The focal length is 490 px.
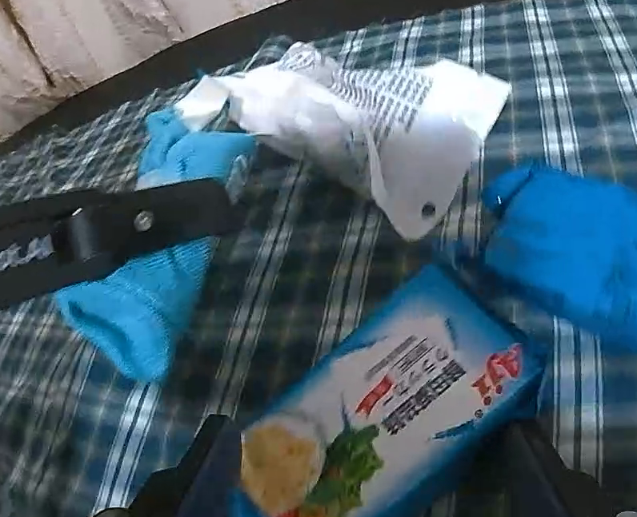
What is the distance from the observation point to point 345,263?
0.178 metres

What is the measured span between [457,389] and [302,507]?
0.155 ft

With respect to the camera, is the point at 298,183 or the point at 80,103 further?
the point at 80,103

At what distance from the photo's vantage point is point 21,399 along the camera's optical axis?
21.3 cm

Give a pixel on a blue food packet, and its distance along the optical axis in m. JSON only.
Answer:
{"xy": [385, 415], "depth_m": 0.113}

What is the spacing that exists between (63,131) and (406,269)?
41.6 cm

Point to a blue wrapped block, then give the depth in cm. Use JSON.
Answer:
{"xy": [623, 279], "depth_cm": 10.7}

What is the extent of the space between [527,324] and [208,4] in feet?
1.307

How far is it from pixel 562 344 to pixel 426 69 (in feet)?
0.354

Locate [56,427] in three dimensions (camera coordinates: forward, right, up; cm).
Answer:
(18.4, -11.7, -7.1)

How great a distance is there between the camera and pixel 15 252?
8.2cm

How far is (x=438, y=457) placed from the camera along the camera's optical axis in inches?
4.03

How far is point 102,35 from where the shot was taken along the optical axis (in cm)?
42.7

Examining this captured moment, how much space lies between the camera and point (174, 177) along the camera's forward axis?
16.1cm

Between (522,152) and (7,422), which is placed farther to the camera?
(7,422)

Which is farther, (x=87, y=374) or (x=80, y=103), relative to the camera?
(x=80, y=103)

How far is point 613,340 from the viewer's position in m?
0.107

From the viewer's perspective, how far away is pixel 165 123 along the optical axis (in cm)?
18.4

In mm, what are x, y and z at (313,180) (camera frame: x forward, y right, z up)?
(215, -3, 34)
